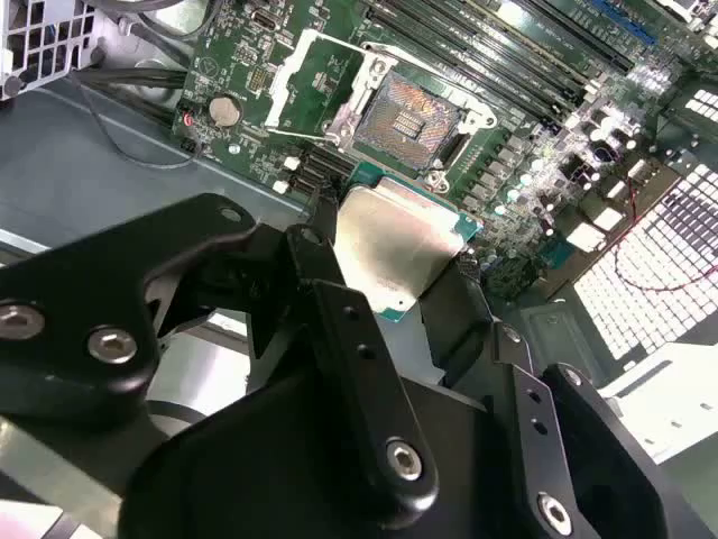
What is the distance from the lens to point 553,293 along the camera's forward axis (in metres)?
0.344

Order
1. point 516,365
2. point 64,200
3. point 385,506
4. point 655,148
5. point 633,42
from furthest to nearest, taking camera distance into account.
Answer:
1. point 655,148
2. point 633,42
3. point 64,200
4. point 516,365
5. point 385,506

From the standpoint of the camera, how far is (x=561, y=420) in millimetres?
104

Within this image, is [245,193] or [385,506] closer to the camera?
[385,506]

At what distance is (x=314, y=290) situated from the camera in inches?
3.53

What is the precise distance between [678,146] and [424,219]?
244 mm

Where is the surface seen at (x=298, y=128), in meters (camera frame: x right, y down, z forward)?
(-0.041, -0.096, 0.306)

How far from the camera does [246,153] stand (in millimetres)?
318

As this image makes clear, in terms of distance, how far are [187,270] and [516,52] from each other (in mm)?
259

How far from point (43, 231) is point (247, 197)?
13.8cm

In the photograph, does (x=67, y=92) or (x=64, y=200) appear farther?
(x=67, y=92)

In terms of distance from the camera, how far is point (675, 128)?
0.290m

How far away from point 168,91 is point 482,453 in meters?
0.319

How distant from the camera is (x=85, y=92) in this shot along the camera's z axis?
28.2 cm

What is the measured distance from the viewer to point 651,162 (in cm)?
30.3

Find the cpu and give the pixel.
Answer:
(398,254)

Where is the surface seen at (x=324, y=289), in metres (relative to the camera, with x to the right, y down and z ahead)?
(-0.007, 0.004, 0.091)

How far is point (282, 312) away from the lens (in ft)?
0.333
